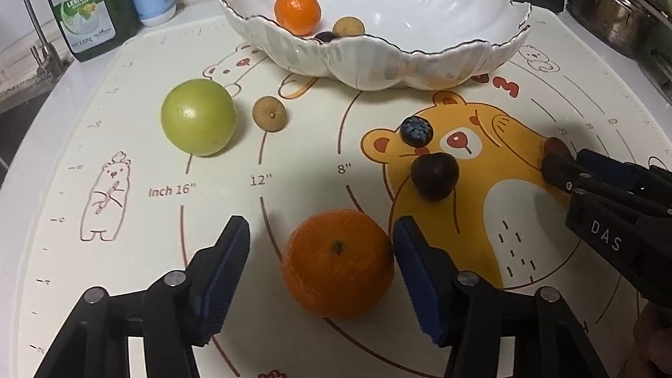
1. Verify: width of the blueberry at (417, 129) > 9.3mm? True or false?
True
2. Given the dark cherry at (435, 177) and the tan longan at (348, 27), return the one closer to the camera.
The dark cherry
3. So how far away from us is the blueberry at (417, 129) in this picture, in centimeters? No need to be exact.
18cm
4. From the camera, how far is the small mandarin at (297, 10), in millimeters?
242mm
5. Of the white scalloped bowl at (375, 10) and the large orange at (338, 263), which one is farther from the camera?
The white scalloped bowl
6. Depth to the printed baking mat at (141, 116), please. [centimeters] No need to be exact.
22cm
